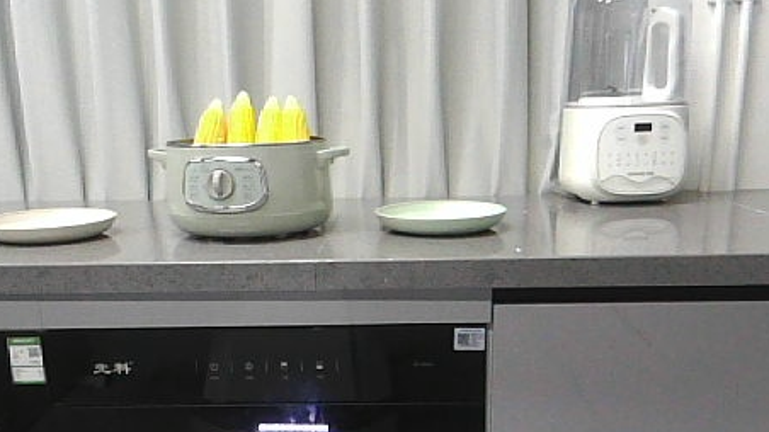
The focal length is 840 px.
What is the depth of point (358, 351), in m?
1.101
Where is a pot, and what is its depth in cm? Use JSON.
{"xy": [232, 189], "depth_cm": 118.9}
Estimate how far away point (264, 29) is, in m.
1.605
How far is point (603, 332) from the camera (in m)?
1.071
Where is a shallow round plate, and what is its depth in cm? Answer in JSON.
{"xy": [28, 227], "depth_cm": 124.2}
